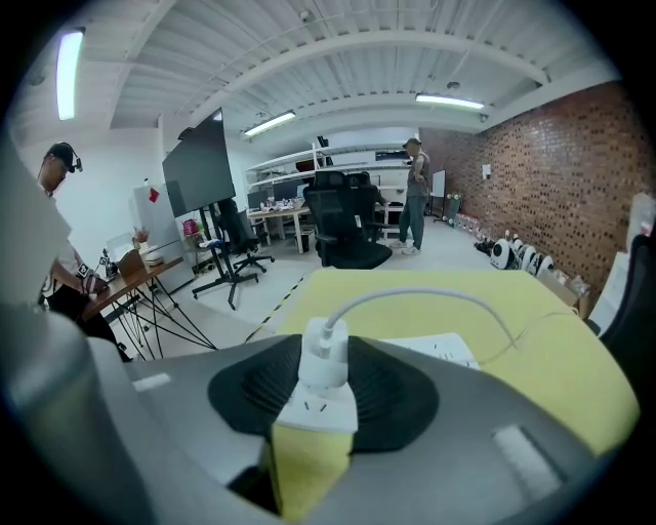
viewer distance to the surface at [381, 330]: 19.7 cm.
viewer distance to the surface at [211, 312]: 133.6 cm.
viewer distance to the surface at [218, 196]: 102.0 cm.
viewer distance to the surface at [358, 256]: 115.1 cm.
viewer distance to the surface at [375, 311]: 23.5 cm.
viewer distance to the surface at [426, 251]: 219.2 cm.
